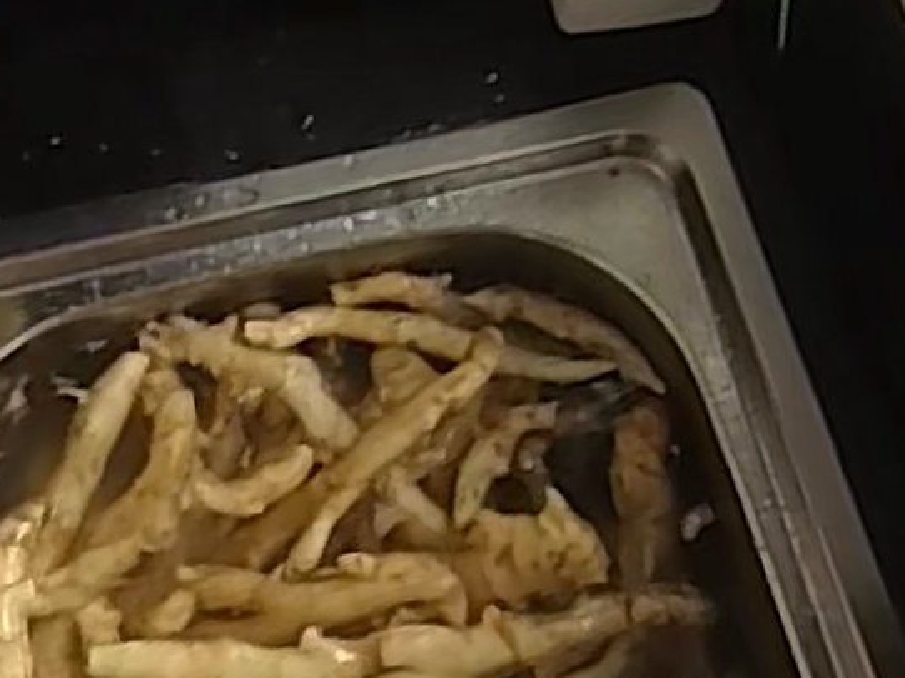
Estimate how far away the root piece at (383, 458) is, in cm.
56.4
